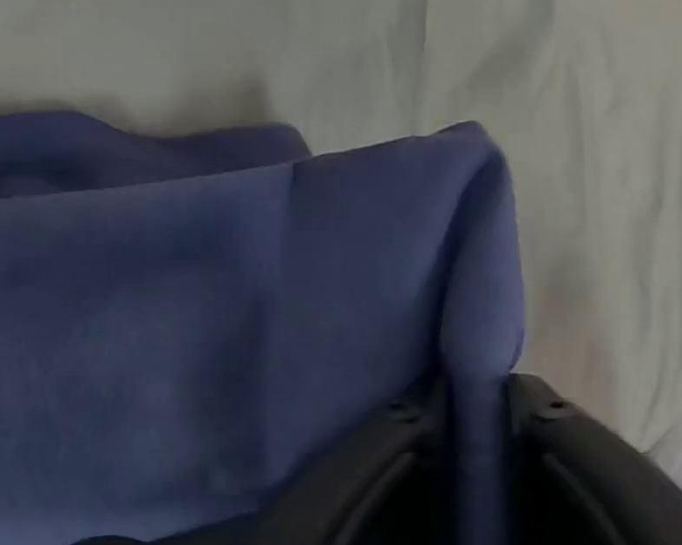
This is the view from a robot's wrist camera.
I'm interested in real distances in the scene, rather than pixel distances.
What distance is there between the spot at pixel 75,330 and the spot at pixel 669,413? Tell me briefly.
That's roughly 34.6 cm.

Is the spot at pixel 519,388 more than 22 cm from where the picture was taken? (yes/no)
No

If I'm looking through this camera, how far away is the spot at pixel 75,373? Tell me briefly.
11.4 cm or so.

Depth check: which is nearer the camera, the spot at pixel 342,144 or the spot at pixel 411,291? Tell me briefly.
The spot at pixel 411,291 is in front.

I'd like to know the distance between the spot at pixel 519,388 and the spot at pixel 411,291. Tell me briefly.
About 3.1 cm apart.

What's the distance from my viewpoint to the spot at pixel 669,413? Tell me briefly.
It's about 28.6 cm away.

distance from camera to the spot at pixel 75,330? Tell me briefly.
The spot at pixel 75,330 sits about 11.6 cm away.

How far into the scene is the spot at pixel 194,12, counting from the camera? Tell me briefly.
The camera is 16.6 cm from the spot at pixel 194,12.

